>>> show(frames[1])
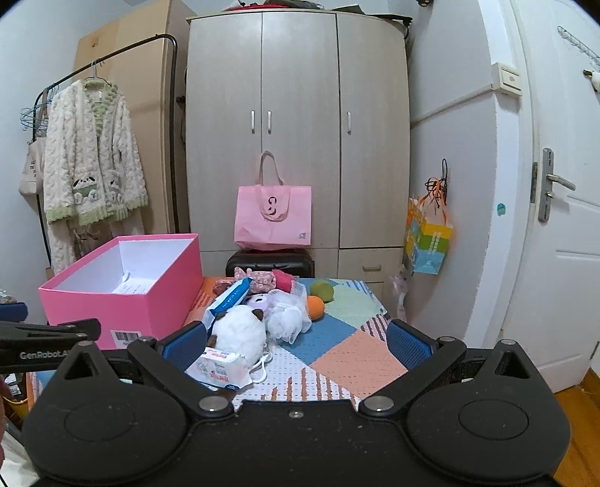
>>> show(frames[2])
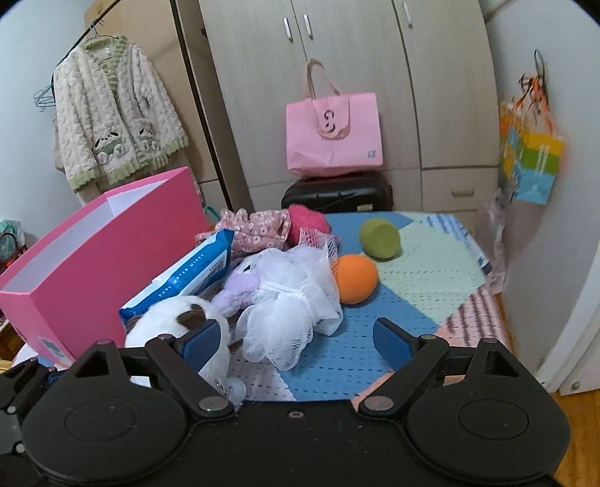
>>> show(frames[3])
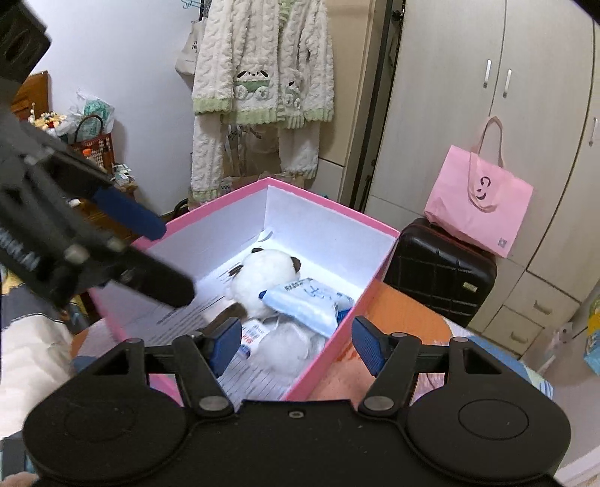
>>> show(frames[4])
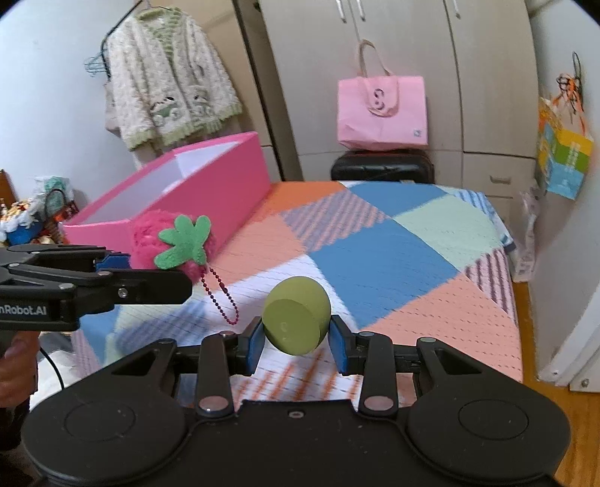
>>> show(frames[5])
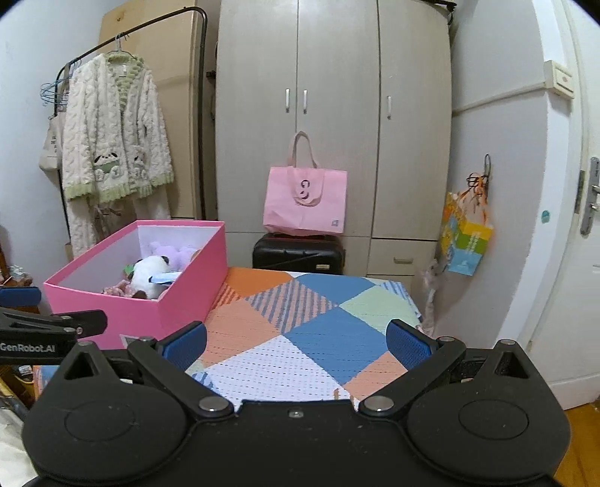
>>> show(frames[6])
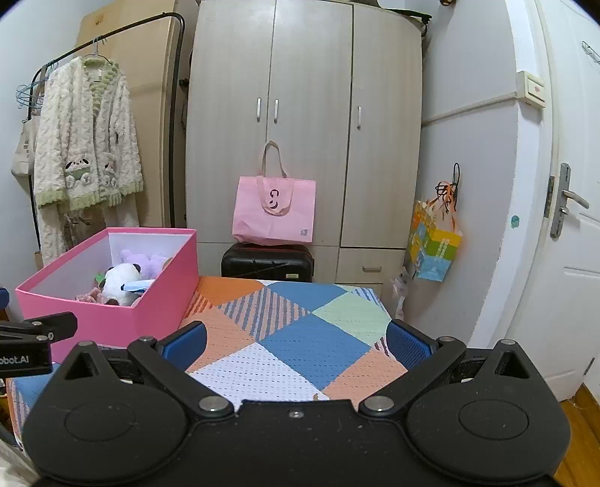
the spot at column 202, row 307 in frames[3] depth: 330mm
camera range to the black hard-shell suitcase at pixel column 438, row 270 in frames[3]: 795mm
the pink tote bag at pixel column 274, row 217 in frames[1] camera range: 1147mm
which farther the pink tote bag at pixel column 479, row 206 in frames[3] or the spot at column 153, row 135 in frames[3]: the spot at column 153, row 135 in frames[3]
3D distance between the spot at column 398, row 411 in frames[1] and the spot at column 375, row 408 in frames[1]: 6mm
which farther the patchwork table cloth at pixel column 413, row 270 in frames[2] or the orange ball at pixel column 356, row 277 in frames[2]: the patchwork table cloth
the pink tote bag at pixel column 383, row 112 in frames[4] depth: 826mm
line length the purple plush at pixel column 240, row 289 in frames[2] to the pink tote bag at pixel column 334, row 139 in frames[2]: 759mm
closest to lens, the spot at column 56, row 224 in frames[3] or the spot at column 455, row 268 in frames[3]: the spot at column 56, row 224 in frames[3]
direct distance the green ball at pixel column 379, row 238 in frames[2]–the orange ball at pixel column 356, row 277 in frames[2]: 72mm
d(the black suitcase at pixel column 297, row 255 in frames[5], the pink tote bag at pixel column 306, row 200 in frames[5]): 221mm
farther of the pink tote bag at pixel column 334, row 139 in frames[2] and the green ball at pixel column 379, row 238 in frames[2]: the pink tote bag
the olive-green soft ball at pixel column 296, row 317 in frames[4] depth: 133mm
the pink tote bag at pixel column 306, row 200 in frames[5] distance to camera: 1082mm
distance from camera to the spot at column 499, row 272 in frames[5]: 704mm
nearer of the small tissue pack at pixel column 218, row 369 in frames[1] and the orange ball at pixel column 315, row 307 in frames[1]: the small tissue pack
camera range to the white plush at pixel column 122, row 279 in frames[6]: 383mm
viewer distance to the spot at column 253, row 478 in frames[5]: 36mm
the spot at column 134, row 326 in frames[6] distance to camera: 243mm
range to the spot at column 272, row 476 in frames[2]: 37mm
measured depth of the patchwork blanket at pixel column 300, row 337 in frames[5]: 390mm
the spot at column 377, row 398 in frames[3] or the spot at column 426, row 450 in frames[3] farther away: the spot at column 377, row 398 in frames[3]
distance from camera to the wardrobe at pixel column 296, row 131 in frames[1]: 1147mm
